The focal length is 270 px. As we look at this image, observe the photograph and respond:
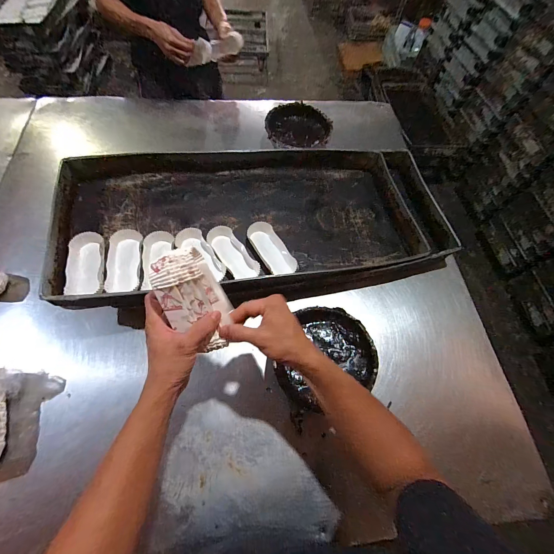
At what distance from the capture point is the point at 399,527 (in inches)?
15.74

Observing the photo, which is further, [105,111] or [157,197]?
[105,111]

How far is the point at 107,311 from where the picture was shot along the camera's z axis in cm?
62.1

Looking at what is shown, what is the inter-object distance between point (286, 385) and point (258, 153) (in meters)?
0.620

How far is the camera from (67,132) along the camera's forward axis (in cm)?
87.1

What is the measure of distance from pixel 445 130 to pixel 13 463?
2.899 m

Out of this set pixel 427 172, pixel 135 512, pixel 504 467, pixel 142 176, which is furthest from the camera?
pixel 427 172

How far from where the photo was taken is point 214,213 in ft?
2.235

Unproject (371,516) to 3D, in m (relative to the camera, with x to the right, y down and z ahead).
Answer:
(0.151, 0.380, 0.425)

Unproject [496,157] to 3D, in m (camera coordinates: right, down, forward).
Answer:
(1.374, -0.747, 1.675)

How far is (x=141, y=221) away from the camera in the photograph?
0.653 m

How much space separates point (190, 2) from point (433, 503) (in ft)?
5.568

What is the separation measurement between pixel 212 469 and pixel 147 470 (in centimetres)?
23.1

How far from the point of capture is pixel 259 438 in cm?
52.2

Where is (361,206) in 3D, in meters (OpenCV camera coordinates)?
(0.245, -0.203, 0.772)

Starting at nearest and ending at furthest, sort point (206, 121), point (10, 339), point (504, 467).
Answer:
point (504, 467) < point (10, 339) < point (206, 121)

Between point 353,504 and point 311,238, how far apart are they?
54.0 cm

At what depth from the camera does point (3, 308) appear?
620 mm

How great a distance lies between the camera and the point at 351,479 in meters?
0.459

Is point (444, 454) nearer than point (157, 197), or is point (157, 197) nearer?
point (444, 454)

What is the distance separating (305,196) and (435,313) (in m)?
0.458

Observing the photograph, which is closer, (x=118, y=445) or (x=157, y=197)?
(x=118, y=445)

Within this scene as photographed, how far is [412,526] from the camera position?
390 mm
